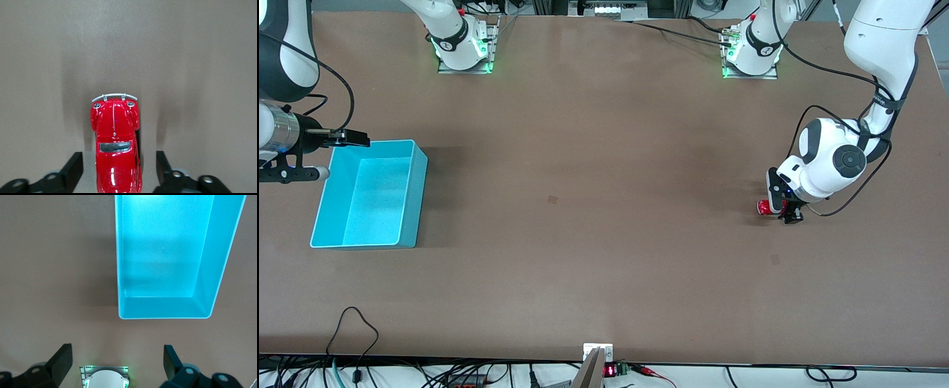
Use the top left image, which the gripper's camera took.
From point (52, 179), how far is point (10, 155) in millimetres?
91

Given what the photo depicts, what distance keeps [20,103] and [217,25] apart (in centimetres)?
21.0

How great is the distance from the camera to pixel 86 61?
0.498 feet

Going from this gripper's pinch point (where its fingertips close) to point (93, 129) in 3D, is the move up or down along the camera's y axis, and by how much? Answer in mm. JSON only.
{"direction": "up", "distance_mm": 34}

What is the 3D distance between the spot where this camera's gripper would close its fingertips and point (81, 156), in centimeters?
3.9

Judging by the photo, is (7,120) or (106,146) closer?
(106,146)

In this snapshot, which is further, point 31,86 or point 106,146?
point 31,86

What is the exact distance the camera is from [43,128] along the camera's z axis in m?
0.160

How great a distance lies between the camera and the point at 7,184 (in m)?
0.102

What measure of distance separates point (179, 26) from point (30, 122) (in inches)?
6.97

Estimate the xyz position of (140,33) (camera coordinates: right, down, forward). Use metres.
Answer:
(0.010, -0.063, 0.149)

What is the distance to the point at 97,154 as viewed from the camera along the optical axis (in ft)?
0.440

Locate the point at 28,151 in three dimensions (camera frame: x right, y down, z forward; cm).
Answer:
(-10.7, 5.7, 16.3)

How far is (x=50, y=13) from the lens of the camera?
0.145m

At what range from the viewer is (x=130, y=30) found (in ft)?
0.488

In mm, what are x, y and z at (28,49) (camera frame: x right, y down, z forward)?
(-98, -47, 149)

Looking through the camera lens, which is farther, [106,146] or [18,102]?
[18,102]

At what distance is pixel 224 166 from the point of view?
0.560ft

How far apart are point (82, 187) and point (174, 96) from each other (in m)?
0.140

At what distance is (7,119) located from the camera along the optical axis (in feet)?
0.518

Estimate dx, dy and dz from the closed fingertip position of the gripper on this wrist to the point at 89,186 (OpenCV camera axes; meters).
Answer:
(-0.034, 0.035, 0.006)

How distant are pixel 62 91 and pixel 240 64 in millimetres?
182

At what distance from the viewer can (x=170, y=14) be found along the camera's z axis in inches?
5.81

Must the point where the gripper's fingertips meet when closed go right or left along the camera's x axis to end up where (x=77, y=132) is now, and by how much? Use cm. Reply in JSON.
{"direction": "left", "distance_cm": 4.4}
